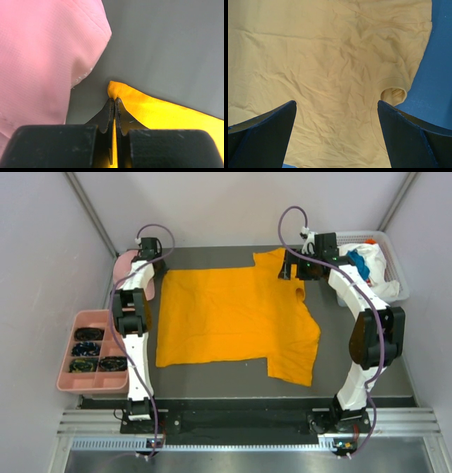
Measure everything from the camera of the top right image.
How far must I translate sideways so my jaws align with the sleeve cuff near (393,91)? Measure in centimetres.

Something like 10.6 cm right.

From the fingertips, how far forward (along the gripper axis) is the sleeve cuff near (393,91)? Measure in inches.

About 3.1 in along the axis.

